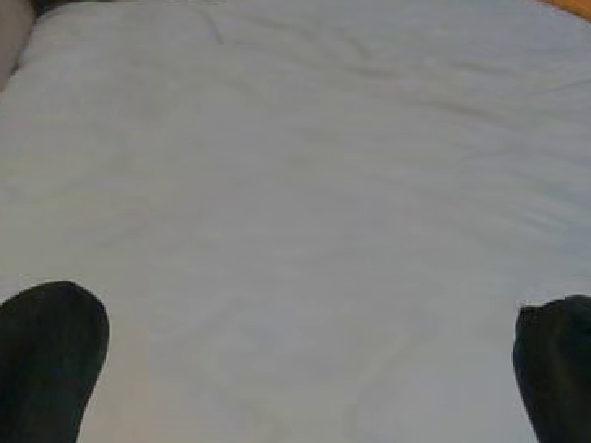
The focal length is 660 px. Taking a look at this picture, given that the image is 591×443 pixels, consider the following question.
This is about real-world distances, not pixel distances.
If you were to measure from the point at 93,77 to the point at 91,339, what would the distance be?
71.6cm

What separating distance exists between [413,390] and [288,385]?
2.52 inches

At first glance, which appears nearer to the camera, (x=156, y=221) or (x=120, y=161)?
(x=156, y=221)

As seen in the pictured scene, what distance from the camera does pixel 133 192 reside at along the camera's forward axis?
1.732ft

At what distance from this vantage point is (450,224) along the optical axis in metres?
0.476

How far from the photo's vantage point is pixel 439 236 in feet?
1.515

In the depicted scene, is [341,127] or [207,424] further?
[341,127]

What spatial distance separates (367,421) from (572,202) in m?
0.267

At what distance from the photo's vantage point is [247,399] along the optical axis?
333mm

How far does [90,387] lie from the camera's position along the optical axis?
9.4 cm

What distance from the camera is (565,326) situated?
89 mm

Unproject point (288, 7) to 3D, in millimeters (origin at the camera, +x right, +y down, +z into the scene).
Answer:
(-12, -296, 953)

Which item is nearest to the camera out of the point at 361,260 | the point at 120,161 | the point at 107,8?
the point at 361,260

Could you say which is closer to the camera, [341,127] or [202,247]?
[202,247]

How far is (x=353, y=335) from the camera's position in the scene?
0.375m

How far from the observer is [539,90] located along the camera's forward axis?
2.245 ft

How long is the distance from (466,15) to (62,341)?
2.927 ft

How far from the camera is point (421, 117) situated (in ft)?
2.076

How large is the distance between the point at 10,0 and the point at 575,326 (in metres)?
0.981

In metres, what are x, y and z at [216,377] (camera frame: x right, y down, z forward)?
(-0.042, 0.084, 0.347)

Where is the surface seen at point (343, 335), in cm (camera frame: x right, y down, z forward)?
(2.7, 6.5, 37.5)

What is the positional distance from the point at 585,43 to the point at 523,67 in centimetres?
10.9

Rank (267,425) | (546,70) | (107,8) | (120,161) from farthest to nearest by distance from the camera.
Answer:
(107,8) → (546,70) → (120,161) → (267,425)
